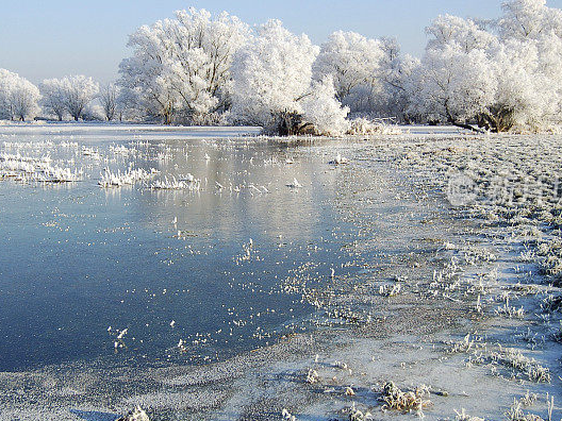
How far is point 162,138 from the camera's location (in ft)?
143

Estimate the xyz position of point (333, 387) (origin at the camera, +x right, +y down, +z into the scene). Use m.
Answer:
(0.50, 1.71, 5.33)

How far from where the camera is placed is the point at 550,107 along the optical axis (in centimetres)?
4620

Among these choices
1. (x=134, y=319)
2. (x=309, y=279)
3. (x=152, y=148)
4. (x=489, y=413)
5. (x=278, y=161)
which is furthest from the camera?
(x=152, y=148)

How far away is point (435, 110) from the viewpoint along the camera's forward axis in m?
49.6

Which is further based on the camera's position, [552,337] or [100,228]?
[100,228]

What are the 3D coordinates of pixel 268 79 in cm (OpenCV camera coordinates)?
(-104, -1102, 4478)

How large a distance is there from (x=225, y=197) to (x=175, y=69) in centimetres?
4928

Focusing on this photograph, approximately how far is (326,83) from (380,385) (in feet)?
139

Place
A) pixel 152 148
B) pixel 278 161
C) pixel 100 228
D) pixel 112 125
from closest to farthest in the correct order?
1. pixel 100 228
2. pixel 278 161
3. pixel 152 148
4. pixel 112 125

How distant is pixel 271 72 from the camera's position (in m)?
45.2

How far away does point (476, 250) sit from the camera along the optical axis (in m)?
10.4

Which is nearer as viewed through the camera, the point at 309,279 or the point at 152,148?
the point at 309,279

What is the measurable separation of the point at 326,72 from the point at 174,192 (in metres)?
63.8

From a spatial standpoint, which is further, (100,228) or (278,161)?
(278,161)

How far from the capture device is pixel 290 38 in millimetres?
47507

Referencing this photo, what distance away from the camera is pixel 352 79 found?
77270mm

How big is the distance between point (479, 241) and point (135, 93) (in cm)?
6264

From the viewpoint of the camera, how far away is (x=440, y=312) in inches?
290

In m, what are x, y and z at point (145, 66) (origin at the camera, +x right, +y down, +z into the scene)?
(-17.15, -18.22, 66.76)

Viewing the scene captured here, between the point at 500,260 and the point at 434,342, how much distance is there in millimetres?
4008

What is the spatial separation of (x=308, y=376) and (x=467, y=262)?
5188 millimetres

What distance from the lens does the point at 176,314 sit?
23.2 ft
